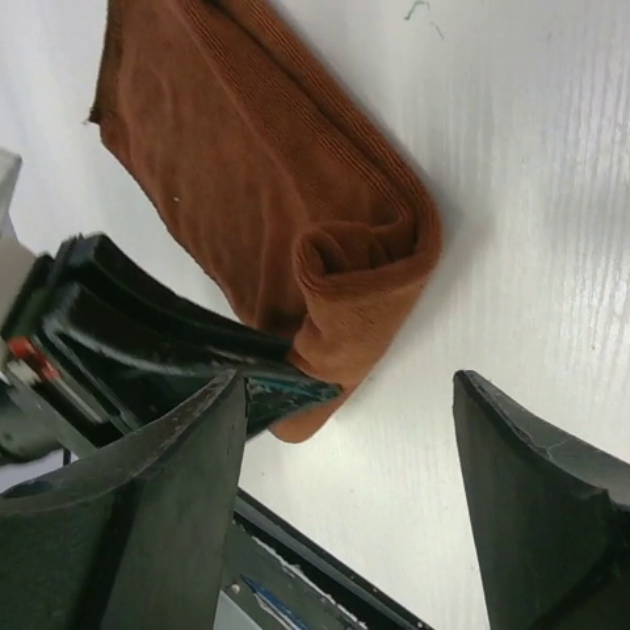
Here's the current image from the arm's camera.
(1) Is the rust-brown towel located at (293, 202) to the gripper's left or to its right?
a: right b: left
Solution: b
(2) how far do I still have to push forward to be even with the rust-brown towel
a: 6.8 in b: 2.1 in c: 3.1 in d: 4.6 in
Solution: d
